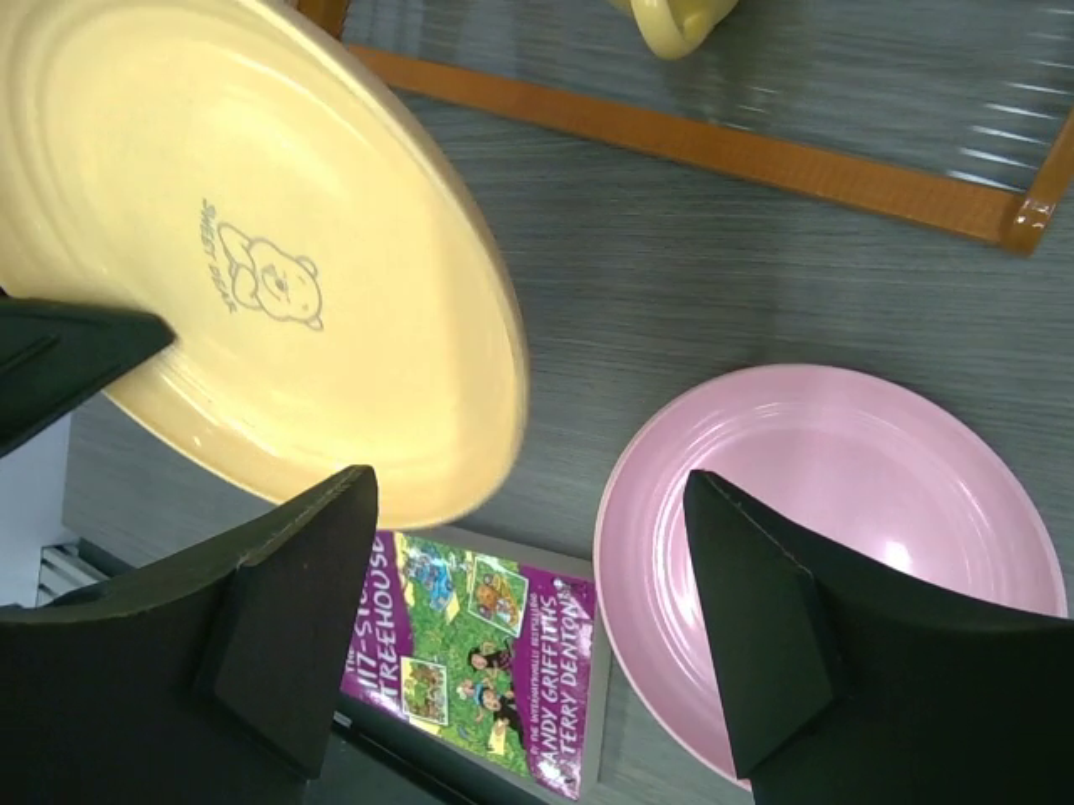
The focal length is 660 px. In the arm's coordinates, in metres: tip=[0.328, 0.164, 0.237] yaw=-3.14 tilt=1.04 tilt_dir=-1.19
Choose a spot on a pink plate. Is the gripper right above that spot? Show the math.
Pink plate: at (841, 448)
Where the gripper would land: (749, 461)
Offset right in the image ≈ 0.041 m
Offset up in the image ≈ 0.007 m
Image right, in the arm's axes = (cos(yaw), sin(yaw)) = (cos(-3.14), sin(-3.14)) = (-1.000, -0.002)
Image up, in the arm's axes = (-sin(yaw), cos(yaw)) = (0.002, -1.000)
Move = offset right × image right + offset up × image up = 0.041 × (-1.000, -0.002) + 0.007 × (0.002, -1.000) = (-0.041, -0.007) m
Goal = tip + move = (0.328, 0.164) + (-0.041, -0.007) = (0.287, 0.157) m
Distance to move = √((-0.041)² + (-0.007)²) = 0.042 m
Lined up (within 0.02 m)? 0.042 ≥ 0.02, so no
